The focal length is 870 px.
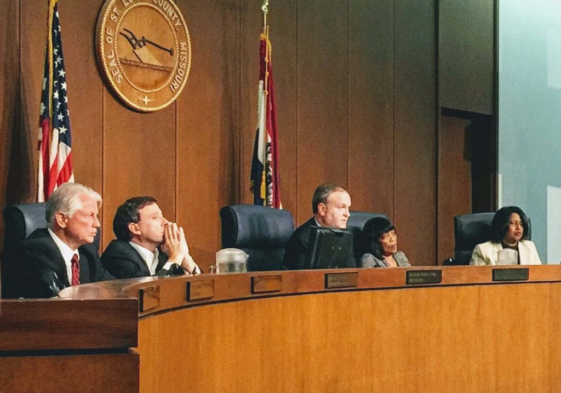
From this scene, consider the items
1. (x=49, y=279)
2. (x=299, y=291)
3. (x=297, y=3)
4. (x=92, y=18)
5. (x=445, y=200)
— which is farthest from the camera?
(x=445, y=200)

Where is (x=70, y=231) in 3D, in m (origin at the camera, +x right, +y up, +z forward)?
(-0.74, -0.12, 3.07)

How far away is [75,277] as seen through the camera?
3.00m

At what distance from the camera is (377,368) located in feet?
11.2

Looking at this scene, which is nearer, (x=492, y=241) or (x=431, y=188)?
(x=492, y=241)

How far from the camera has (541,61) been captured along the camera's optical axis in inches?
314

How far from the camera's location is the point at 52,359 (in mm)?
1372

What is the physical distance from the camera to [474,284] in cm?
382

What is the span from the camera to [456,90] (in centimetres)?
741

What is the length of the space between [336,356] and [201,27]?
2998 millimetres

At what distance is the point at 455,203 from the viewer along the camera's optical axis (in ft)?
25.3

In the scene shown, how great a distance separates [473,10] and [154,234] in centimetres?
476

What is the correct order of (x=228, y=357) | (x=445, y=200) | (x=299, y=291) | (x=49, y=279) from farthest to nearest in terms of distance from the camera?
(x=445, y=200) > (x=299, y=291) > (x=228, y=357) > (x=49, y=279)

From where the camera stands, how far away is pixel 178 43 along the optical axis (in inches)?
215

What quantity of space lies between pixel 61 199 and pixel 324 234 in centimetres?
113

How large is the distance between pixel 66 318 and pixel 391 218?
5.73 m

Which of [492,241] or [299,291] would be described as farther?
[492,241]

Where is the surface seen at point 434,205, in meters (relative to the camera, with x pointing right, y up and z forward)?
(1.29, -0.07, 7.30)

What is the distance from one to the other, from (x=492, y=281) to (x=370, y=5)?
3.50 meters

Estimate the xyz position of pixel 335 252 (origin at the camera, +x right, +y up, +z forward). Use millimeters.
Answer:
(233, -241, 3721)

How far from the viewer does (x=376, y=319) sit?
136 inches

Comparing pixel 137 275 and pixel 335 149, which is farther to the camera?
pixel 335 149

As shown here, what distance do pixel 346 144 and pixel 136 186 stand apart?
6.46 ft
